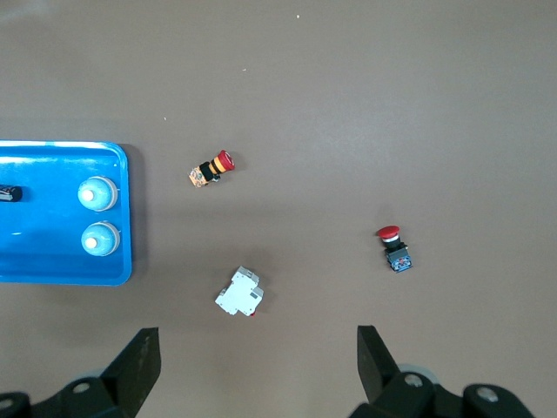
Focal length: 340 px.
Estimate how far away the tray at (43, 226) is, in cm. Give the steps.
Physical size ≈ 26.1 cm
Edges: (65, 142), (65, 284)
Apparent size = 284 − 142 = 142 px
Depth = focal length × physical size / apparent size = 340 × 26.1 / 142 = 62.5 cm
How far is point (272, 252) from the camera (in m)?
0.631
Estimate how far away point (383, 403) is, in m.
0.092
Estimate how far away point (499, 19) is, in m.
0.560
